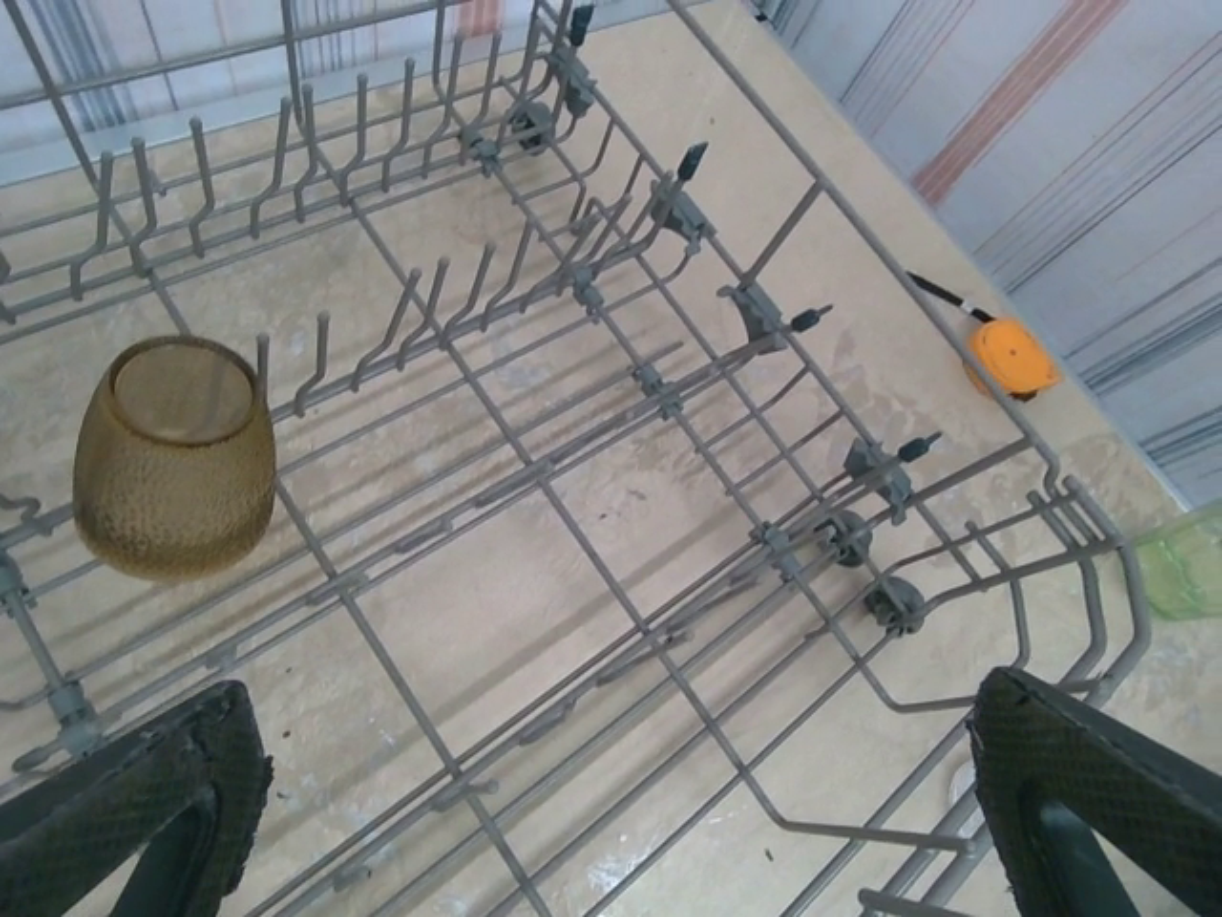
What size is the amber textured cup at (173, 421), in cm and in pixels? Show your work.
Real span ~ 9.4 cm
Edges: (173, 337), (173, 579)
Apparent span = 579 - 337 = 242 px
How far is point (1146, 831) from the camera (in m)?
0.065
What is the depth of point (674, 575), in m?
0.418
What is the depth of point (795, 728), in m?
0.373
